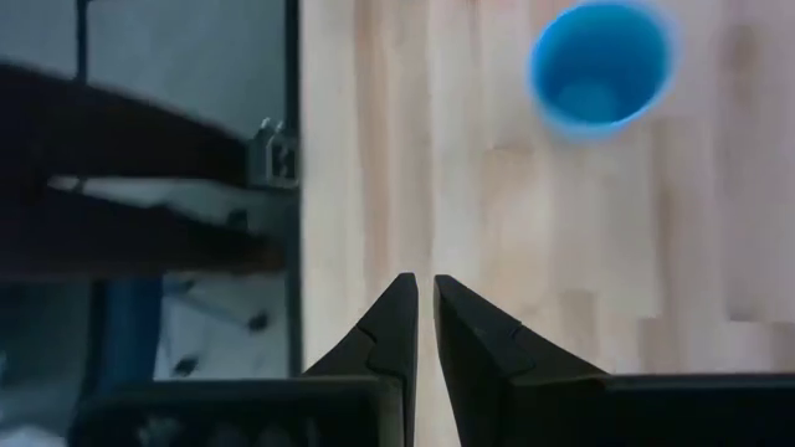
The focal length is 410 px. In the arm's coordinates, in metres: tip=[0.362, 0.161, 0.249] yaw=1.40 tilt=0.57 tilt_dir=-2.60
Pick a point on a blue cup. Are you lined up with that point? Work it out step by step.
Blue cup: pixel (600, 65)
Where the gripper would land: (524, 262)
Offset right in the image ≈ 0.061 m
Offset up in the image ≈ 0.153 m
Image right, in the arm's axes = (cos(yaw), sin(yaw)) = (cos(1.40), sin(1.40)) = (0.170, 0.985)
Image up, in the arm's axes = (-sin(yaw), cos(yaw)) = (-0.985, 0.170)
Move = offset right × image right + offset up × image up = 0.061 × (0.170, 0.985) + 0.153 × (-0.985, 0.170) = (-0.140, 0.086) m
New position = tip + move = (0.362, 0.161) + (-0.140, 0.086) = (0.222, 0.247) m
Distance to move = √((-0.140)² + 0.086²) = 0.164 m
Lined up (within 0.02 m)? 0.164 ≥ 0.02, so no
